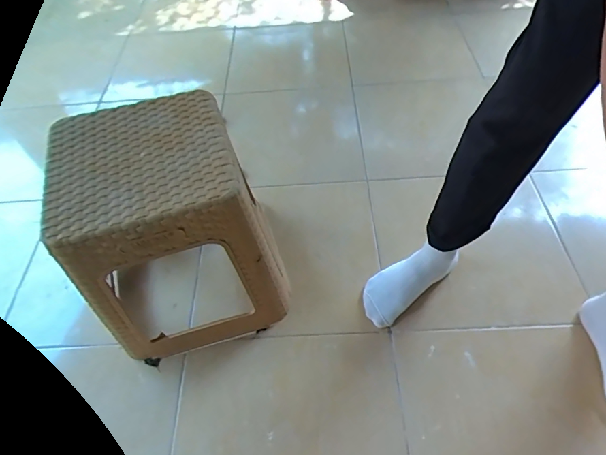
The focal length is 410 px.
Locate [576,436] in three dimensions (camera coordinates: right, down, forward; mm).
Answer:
(455, 349, 690)

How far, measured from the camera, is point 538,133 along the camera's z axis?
1.801ft

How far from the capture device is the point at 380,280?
86.5 cm

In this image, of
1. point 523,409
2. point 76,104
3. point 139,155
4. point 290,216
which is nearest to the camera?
point 139,155

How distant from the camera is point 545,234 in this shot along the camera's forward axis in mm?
915

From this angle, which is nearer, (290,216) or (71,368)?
(71,368)

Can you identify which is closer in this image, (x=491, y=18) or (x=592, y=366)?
(x=592, y=366)

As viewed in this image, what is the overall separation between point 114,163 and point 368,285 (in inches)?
20.98

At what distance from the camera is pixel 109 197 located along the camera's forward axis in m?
0.588

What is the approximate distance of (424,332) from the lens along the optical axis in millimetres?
811

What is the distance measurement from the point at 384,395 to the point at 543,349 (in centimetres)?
31.8

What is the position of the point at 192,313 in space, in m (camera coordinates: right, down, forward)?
(-0.227, 0.177, 0.850)

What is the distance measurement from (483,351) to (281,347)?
386mm

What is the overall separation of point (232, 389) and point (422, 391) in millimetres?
347

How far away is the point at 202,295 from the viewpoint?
0.860 meters

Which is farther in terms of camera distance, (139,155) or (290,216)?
(290,216)

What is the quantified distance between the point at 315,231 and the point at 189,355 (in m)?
0.388

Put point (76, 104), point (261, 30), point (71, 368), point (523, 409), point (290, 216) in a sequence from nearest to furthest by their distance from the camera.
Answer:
1. point (523, 409)
2. point (71, 368)
3. point (290, 216)
4. point (76, 104)
5. point (261, 30)

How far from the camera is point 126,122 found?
2.256ft

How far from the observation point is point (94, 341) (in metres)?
0.837

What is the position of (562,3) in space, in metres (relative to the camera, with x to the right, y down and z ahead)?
(0.269, -0.233, 0.431)

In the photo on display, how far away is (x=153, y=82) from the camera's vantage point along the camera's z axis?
184.2 centimetres

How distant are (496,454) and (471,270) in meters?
0.349
